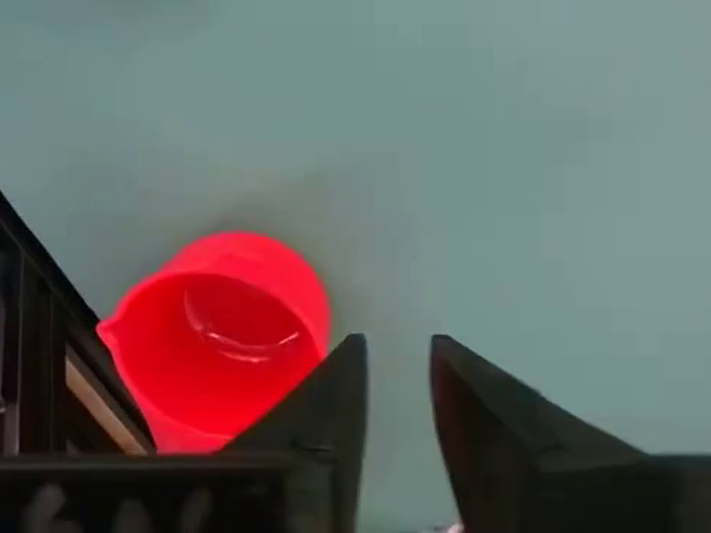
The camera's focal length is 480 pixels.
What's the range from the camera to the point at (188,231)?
approximately 0.21 metres

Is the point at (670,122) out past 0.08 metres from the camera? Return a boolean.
true

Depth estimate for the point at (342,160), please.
approximately 0.19 metres

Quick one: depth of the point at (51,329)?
approximately 0.21 metres

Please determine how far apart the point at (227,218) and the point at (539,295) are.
approximately 0.14 metres

